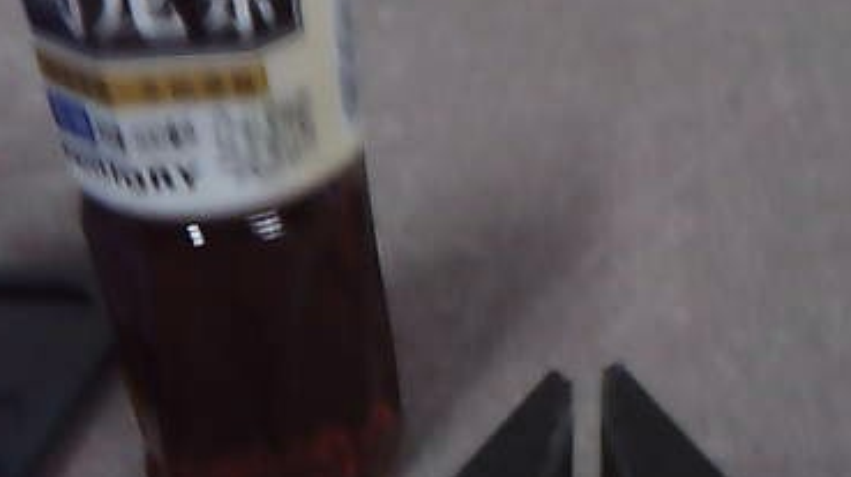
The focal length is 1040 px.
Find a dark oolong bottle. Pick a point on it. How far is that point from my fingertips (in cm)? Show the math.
Where the fingertips would meet: pixel (589, 404), depth ≈ 12.3 cm
Dark oolong bottle: pixel (204, 93), depth ≈ 19.4 cm
Forward = object depth − fingertip depth = 19.4 − 12.3 = 7.1 cm
Right of the fingertips ≈ -7.1 cm
Down from the fingertips ≈ -4.1 cm
Straight-line distance = √(forward² + right² + down²) = √(7.1² + (-7.1)² + (-4.1)²) = 10.8 cm
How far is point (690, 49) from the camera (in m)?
0.498
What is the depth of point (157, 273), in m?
0.216
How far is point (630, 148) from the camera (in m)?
0.421
